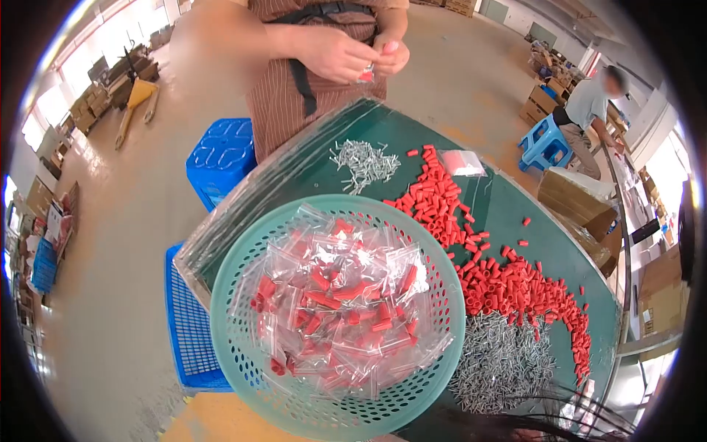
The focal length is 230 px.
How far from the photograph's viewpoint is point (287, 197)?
1.213 feet

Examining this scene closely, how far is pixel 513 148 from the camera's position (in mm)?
2442

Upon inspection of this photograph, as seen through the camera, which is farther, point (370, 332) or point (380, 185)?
point (380, 185)

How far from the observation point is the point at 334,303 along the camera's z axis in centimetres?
23.5

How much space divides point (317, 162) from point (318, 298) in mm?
262

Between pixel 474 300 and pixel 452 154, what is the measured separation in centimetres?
30.2

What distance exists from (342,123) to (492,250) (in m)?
0.402

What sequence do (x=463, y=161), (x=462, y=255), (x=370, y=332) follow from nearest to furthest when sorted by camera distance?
(x=370, y=332) < (x=462, y=255) < (x=463, y=161)

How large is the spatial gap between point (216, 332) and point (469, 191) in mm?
478

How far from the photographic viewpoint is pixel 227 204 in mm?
354

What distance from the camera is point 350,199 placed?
26.5 centimetres

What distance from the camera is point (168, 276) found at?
0.658 metres

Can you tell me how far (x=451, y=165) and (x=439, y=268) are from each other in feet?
0.886

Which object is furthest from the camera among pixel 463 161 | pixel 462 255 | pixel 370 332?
pixel 463 161

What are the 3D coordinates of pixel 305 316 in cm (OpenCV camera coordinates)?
(-5.4, 9.6, 23.9)

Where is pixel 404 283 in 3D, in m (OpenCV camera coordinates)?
(0.060, 0.061, 0.254)

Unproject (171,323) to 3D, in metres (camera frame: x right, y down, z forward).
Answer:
(-0.694, 0.354, 0.604)

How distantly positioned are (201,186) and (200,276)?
0.540 meters

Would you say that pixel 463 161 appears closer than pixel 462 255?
No

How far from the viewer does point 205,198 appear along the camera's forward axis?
2.405 ft

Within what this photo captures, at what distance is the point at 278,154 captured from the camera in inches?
16.22

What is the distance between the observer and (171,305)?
25.28 inches
